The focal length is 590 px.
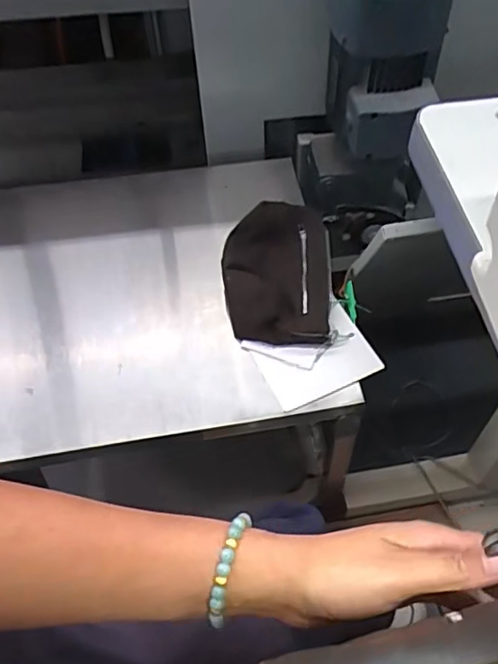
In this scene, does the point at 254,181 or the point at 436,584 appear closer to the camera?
the point at 436,584

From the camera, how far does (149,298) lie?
81.5 cm

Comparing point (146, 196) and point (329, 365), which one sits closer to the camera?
point (329, 365)

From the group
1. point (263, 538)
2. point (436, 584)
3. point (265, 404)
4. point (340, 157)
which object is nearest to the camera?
point (436, 584)

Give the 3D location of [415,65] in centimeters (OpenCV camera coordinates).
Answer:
(21.5, -34.3, 75.9)

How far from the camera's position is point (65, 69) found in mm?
1424

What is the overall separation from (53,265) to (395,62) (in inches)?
20.86

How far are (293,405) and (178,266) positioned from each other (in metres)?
0.263

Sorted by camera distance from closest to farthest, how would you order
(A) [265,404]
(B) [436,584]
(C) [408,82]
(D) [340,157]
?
(B) [436,584] < (A) [265,404] < (C) [408,82] < (D) [340,157]

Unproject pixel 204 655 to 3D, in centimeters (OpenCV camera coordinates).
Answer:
(-3.0, 22.3, 40.4)

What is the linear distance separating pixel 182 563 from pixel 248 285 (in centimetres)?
48.8

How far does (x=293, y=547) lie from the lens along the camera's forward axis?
0.312 metres

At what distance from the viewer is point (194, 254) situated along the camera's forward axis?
823mm

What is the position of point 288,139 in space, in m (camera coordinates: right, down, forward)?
(0.071, -0.339, 1.052)

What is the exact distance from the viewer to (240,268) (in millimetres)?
773

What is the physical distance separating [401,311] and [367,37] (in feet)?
1.713

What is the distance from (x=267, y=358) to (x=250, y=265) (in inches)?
5.06

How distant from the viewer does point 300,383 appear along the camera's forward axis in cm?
70.6

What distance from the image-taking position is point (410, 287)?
3.268ft

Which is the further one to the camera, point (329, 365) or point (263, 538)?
point (329, 365)

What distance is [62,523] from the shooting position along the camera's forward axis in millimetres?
326

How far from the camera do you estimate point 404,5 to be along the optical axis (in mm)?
733

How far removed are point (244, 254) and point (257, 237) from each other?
0.032m
